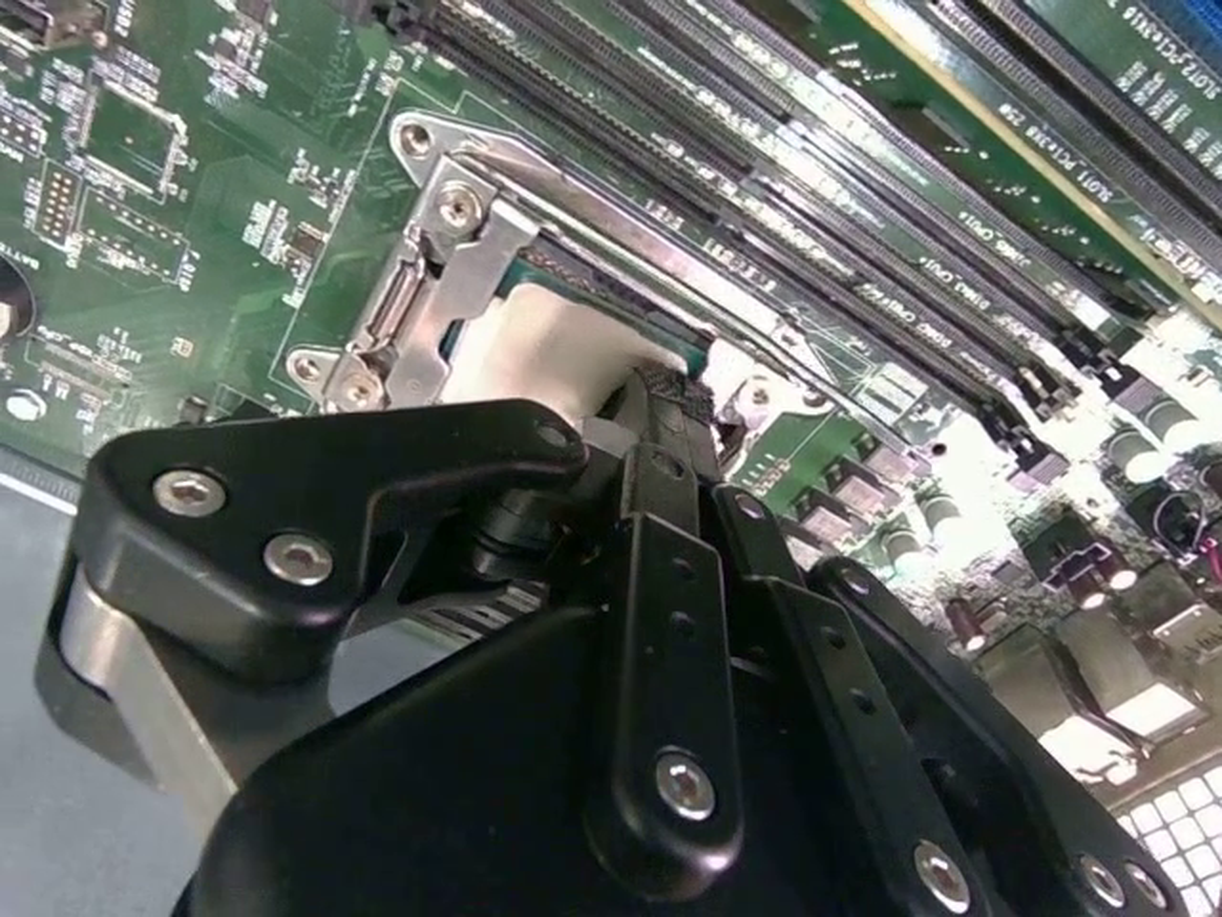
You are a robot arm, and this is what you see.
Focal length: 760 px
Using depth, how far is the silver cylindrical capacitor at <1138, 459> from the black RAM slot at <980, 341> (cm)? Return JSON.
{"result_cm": 4.5}

